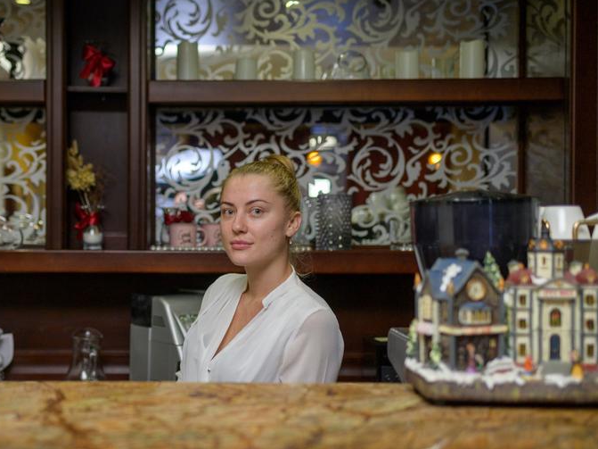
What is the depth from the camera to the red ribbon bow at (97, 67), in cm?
312.7
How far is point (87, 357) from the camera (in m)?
3.09
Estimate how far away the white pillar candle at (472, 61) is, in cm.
309.4
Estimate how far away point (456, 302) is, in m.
1.16
